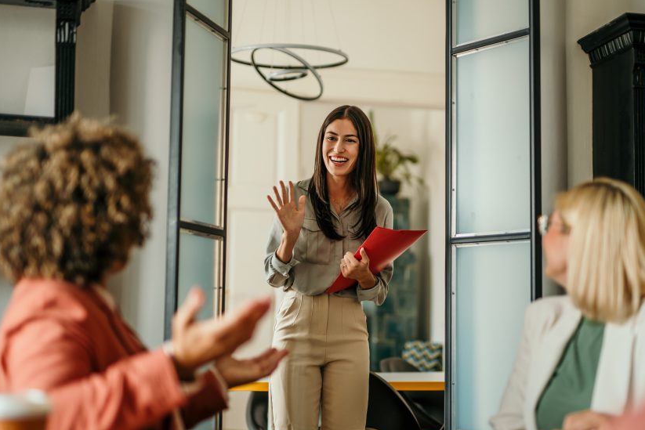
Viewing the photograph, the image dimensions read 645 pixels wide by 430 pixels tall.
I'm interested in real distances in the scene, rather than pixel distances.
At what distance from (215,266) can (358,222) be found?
58cm

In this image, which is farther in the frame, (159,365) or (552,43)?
(552,43)

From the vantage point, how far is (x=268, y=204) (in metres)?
6.04

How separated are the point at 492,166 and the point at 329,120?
2.33ft

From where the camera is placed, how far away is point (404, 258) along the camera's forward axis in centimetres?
643

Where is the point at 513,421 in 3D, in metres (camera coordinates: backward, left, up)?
(-1.64, -0.39, -0.42)

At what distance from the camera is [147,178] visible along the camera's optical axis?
127 centimetres

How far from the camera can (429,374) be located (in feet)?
14.8

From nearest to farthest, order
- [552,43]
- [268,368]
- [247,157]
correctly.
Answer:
[268,368]
[552,43]
[247,157]

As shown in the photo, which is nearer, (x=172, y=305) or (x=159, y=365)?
(x=159, y=365)

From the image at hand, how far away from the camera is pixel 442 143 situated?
261 inches

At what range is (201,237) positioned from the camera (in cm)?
298

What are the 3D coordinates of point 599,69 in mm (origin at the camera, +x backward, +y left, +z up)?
(-3182, -1093, 576)

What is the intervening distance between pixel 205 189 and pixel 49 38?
2.61ft

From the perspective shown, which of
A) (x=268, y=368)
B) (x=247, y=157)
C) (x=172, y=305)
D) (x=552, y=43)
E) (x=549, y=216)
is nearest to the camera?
(x=268, y=368)

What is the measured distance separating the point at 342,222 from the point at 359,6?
138 inches

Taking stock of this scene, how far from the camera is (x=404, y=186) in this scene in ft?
22.4

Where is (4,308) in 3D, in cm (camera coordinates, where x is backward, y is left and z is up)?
(-294, 114, -34)

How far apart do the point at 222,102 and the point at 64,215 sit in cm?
204

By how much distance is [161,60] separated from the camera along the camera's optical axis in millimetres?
2998

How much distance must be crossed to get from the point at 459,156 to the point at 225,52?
102 centimetres

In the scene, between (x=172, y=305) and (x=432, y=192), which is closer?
(x=172, y=305)

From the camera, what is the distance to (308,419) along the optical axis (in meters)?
2.66
